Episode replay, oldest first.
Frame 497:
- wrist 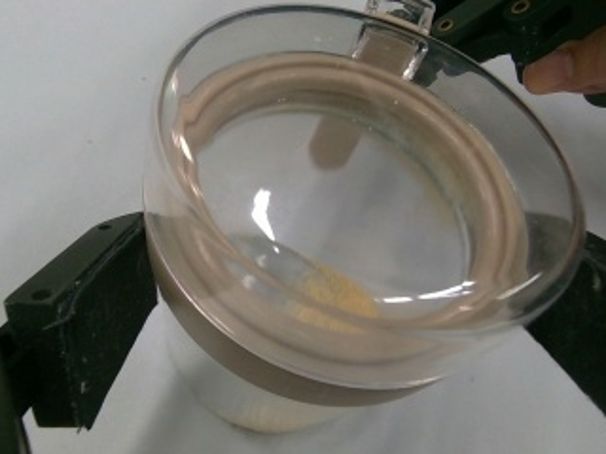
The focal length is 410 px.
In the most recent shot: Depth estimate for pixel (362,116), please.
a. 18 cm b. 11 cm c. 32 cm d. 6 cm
b.

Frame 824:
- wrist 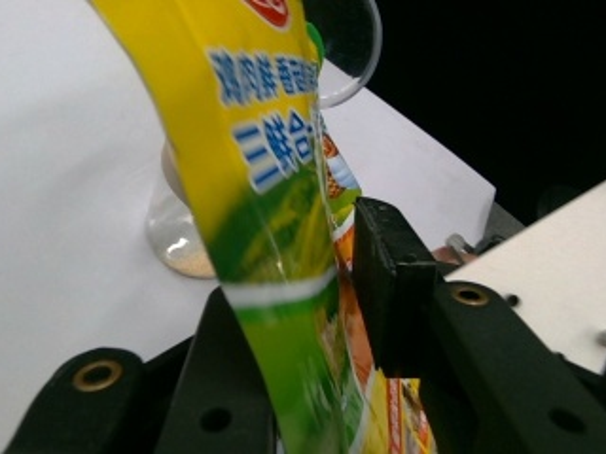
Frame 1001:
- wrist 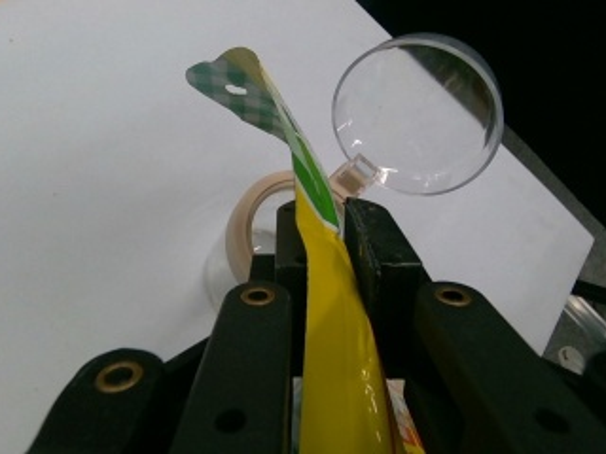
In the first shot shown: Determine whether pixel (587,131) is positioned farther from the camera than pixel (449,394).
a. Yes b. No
a.

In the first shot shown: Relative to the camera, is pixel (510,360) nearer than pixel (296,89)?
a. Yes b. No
b.

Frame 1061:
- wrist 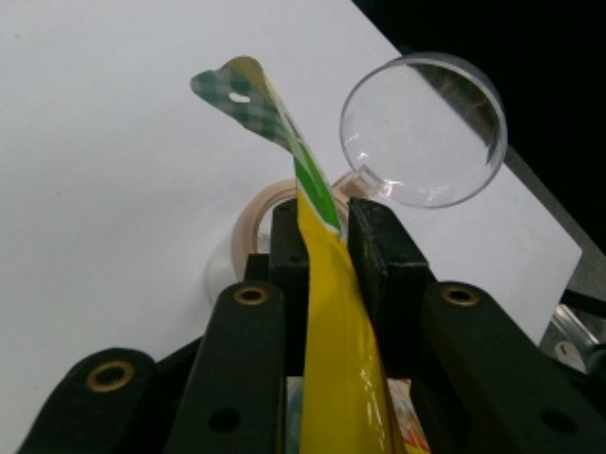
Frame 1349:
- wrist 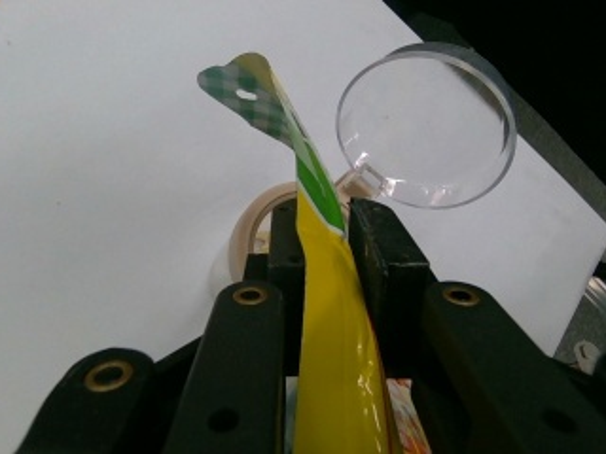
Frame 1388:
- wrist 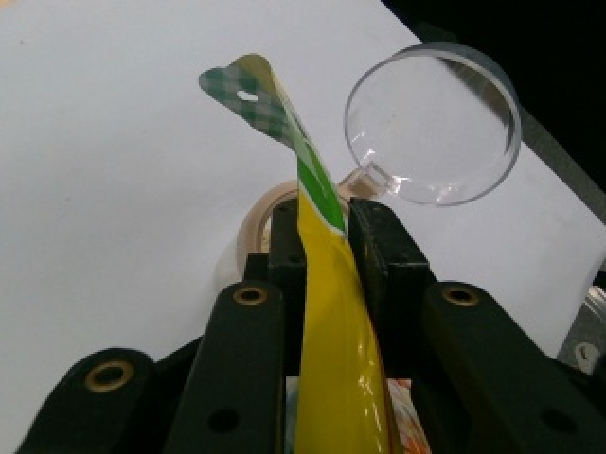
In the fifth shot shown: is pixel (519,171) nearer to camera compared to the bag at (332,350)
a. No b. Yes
a.

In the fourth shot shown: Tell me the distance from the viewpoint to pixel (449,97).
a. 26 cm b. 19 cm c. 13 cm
b.

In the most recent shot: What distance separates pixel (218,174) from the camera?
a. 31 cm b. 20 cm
a.

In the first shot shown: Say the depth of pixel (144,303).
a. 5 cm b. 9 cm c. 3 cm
b.

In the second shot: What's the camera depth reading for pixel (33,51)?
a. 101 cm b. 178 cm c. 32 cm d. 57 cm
c.

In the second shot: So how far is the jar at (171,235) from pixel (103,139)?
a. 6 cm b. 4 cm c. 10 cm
c.

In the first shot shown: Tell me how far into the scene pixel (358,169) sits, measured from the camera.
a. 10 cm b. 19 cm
a.

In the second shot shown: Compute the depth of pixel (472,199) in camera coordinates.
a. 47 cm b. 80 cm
a.

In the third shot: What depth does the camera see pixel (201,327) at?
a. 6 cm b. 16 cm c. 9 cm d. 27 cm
d.

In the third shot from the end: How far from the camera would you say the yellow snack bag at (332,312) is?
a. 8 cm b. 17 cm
a.

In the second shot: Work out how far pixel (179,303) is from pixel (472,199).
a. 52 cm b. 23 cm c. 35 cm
c.

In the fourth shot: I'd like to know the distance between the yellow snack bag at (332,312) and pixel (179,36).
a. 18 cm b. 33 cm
b.

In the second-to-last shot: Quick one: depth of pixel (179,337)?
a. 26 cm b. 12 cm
a.

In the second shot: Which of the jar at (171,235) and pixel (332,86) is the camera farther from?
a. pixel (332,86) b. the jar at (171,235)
b.

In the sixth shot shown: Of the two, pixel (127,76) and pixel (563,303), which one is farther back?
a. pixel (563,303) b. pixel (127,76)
a.

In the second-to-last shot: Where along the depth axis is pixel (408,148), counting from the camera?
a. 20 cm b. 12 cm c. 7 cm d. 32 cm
a.

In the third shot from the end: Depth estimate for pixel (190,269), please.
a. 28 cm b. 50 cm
a.

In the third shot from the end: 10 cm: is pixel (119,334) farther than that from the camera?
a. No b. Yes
b.

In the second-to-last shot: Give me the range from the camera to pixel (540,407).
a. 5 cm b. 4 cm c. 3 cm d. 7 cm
a.

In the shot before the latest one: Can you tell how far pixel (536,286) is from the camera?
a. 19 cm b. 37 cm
b.

